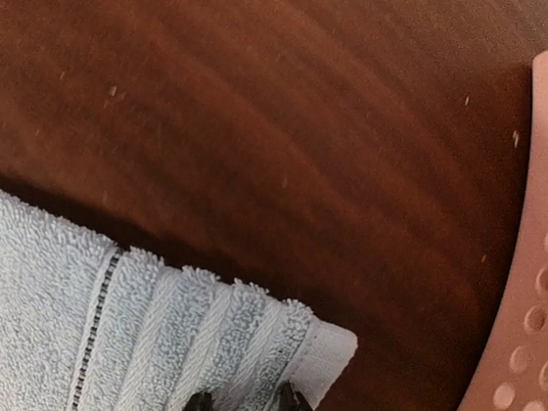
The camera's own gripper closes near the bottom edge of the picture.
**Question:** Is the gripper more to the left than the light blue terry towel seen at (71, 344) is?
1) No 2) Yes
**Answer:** 1) No

